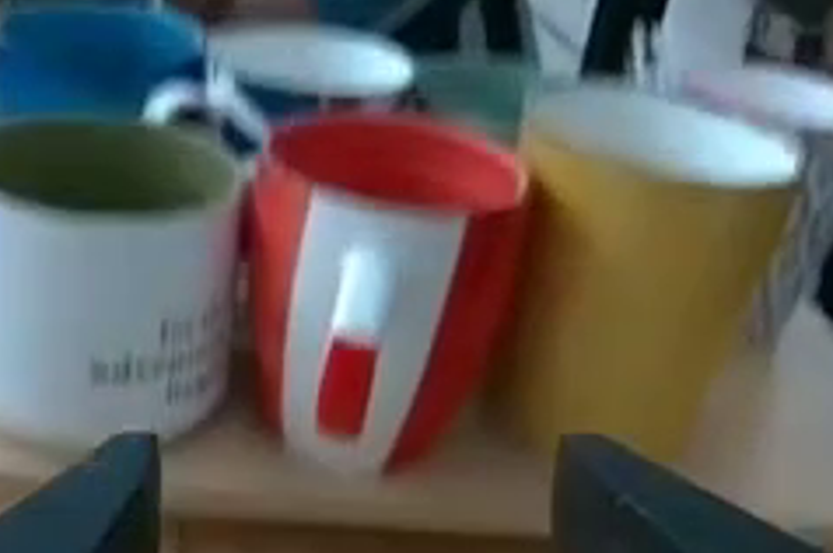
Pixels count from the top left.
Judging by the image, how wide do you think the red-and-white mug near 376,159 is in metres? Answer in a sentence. It's about 0.084 meters across.
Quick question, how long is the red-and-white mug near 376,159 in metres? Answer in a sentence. That's around 0.122 meters.
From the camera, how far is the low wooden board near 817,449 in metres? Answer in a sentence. That's 0.439 meters.
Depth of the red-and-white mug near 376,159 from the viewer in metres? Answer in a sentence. I'd estimate 0.397 meters.
